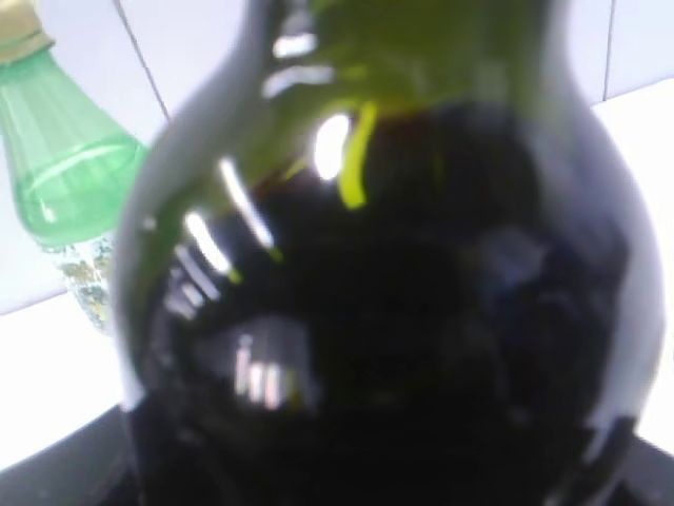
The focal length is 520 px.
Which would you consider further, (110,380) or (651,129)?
(651,129)

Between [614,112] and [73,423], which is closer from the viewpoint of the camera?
[73,423]

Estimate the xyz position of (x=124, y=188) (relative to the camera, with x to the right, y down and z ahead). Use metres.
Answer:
(-0.096, -0.022, 0.232)

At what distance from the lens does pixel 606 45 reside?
1.601 feet

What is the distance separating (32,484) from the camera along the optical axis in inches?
2.53

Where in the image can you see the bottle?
[390,274]

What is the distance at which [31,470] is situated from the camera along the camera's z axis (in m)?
0.068

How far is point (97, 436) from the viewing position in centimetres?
7.7

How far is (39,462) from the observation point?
0.232 ft

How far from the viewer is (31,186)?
224 mm

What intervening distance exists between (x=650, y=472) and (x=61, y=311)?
479 millimetres

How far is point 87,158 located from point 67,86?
33mm

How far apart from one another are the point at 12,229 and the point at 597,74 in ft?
1.803

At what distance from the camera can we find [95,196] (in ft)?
0.739

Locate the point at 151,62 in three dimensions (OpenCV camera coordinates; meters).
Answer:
(-0.145, -0.135, 0.400)

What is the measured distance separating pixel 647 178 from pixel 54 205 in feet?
1.326

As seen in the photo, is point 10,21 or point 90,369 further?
point 90,369

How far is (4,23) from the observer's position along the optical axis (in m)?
0.200
